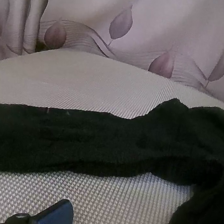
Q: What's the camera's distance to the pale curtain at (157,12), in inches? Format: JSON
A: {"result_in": 21.6}
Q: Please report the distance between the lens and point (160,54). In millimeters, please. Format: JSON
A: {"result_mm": 587}
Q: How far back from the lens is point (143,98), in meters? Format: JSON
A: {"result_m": 0.453}
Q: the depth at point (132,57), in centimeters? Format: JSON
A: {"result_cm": 61.4}
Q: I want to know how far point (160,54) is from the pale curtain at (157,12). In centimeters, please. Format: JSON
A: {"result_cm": 10.9}
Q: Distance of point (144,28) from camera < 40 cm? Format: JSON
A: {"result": false}
